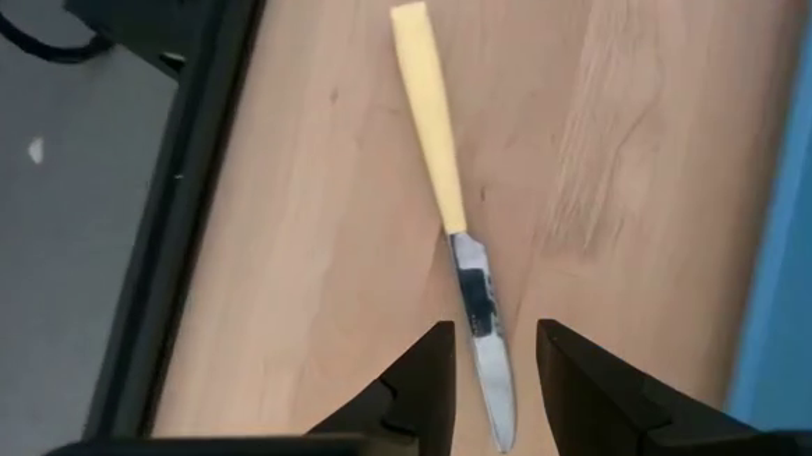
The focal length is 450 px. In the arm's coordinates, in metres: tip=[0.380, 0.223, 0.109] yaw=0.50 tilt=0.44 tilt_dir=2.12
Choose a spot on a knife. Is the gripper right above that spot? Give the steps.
Knife: at (468, 265)
Where the gripper would land: (477, 316)
Offset right in the image ≈ -0.004 m
Offset up in the image ≈ 0.024 m
Image right, in the arm's axes = (cos(yaw), sin(yaw)) = (cos(0.50), sin(0.50)) = (0.878, 0.479)
Image up, in the arm's axes = (-sin(yaw), cos(yaw)) = (-0.479, 0.878)
Move = offset right × image right + offset up × image up = -0.004 × (0.878, 0.479) + 0.024 × (-0.479, 0.878) = (-0.015, 0.019) m
Goal = tip + move = (0.380, 0.223) + (-0.015, 0.019) = (0.365, 0.242) m
Distance to move = √((-0.015)² + 0.019²) = 0.024 m
Lined up (within 0.02 m)? 0.024 ≥ 0.02, so no
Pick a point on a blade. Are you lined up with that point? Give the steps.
Blade: at (486, 324)
Where the gripper would land: (477, 316)
Offset right in the image ≈ 0.004 m
Offset up in the image ≈ -0.003 m
Image right, in the arm's axes = (cos(yaw), sin(yaw)) = (cos(0.50), sin(0.50)) = (0.878, 0.479)
Image up, in the arm's axes = (-sin(yaw), cos(yaw)) = (-0.479, 0.878)
Move = offset right × image right + offset up × image up = 0.004 × (0.878, 0.479) + (-0.003) × (-0.479, 0.878) = (0.005, -0.001) m
Goal = tip + move = (0.380, 0.223) + (0.005, -0.001) = (0.385, 0.222) m
Distance to move = √(0.005² + (-0.001)²) = 0.005 m
Lined up (within 0.02 m)? 0.005 < 0.02, so yes
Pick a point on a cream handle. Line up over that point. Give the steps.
Cream handle: at (427, 113)
Where the gripper would land: (477, 316)
Offset right in the image ≈ -0.023 m
Offset up in the image ≈ 0.096 m
Image right, in the arm's axes = (cos(yaw), sin(yaw)) = (cos(0.50), sin(0.50)) = (0.878, 0.479)
Image up, in the arm's axes = (-sin(yaw), cos(yaw)) = (-0.479, 0.878)
Move = offset right × image right + offset up × image up = -0.023 × (0.878, 0.479) + 0.096 × (-0.479, 0.878) = (-0.066, 0.073) m
Goal = tip + move = (0.380, 0.223) + (-0.066, 0.073) = (0.314, 0.296) m
Distance to move = √((-0.066)² + 0.073²) = 0.098 m
Lined up before moving (within 0.02 m)? 0.098 ≥ 0.02, so no
